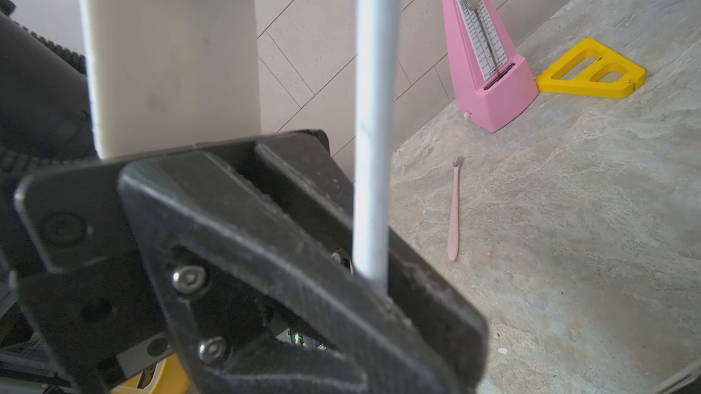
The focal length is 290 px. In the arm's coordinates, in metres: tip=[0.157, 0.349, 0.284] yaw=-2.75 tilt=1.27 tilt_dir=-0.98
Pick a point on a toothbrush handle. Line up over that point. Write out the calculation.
Toothbrush handle: pixel (455, 194)
Going straight down, the gripper lands: below the image
Offset right in the image ≈ 0.007 m
Offset up in the image ≈ 0.319 m
Image right, in the arm's axes = (cos(yaw), sin(yaw)) = (cos(-2.75), sin(-2.75)) = (-0.924, -0.382)
Image up, in the arm's axes = (-sin(yaw), cos(yaw)) = (0.382, -0.924)
Move = offset right × image right + offset up × image up = 0.007 × (-0.924, -0.382) + 0.319 × (0.382, -0.924) = (0.115, -0.297) m
Target = tip + move = (0.157, 0.349) + (0.115, -0.297) = (0.272, 0.052) m
Length of the move = √(0.115² + (-0.297)²) = 0.318 m
Lined up to begin with (within 0.02 m)? 0.318 ≥ 0.02, so no
